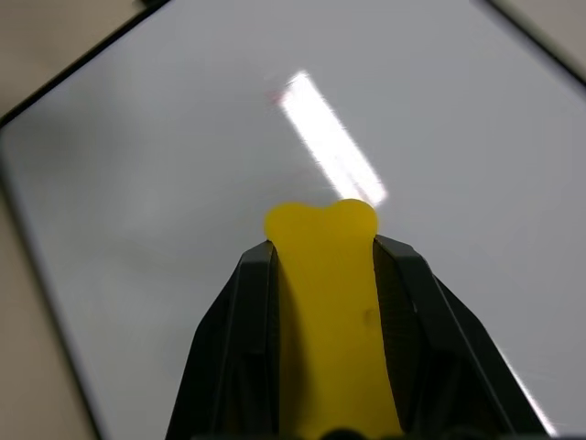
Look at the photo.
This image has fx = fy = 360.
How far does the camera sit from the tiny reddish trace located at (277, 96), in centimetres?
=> About 13.6 centimetres from the camera.
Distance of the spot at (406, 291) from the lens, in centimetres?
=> 7.1 centimetres or so.
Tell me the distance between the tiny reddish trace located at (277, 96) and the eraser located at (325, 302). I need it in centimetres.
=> 8.2 centimetres or so.
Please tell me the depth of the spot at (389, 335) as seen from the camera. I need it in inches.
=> Close to 3.2 inches.
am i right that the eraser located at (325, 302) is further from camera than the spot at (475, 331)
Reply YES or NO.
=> YES.
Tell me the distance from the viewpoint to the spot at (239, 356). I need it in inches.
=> Its depth is about 2.4 inches.
